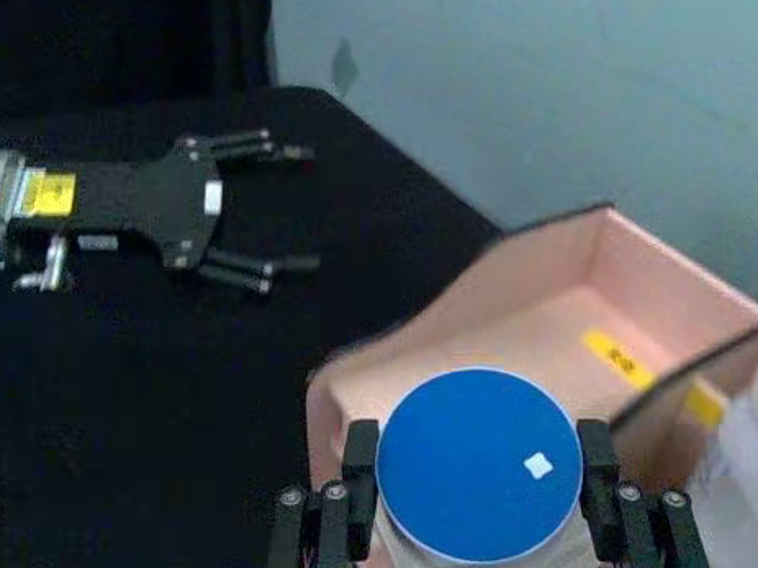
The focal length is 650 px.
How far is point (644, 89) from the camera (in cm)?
43.6
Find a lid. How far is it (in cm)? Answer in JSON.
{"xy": [480, 464], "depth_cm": 14.8}
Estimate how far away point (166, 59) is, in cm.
92.1
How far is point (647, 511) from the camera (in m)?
0.133
